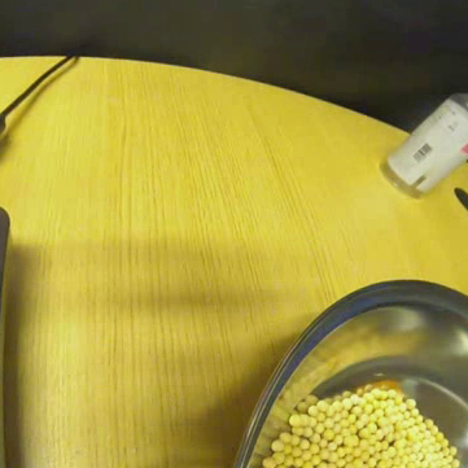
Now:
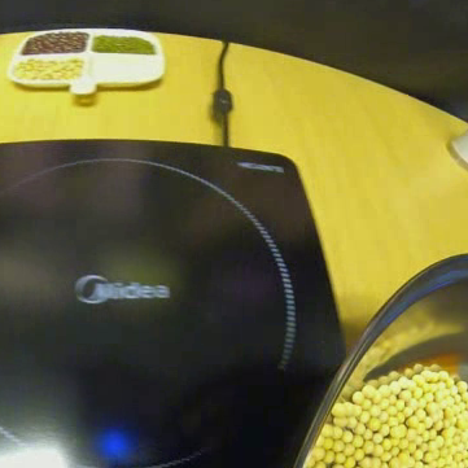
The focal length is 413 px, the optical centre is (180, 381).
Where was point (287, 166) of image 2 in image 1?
out of view
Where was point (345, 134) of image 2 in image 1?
[197, 154]
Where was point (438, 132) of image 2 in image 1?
[370, 148]
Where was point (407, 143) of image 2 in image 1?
[311, 162]
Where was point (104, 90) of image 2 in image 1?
out of view
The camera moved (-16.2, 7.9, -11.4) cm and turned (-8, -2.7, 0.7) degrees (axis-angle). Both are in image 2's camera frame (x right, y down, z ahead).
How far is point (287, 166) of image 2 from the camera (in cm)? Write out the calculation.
Same point in image 1: out of view, so can't triangulate
Depth by eye ≈ 26.8 cm
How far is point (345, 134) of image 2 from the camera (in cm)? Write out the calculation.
Same point in image 1: (197, 154)
Lens distortion: too large to triangulate
Depth by eye ≈ 35.8 cm
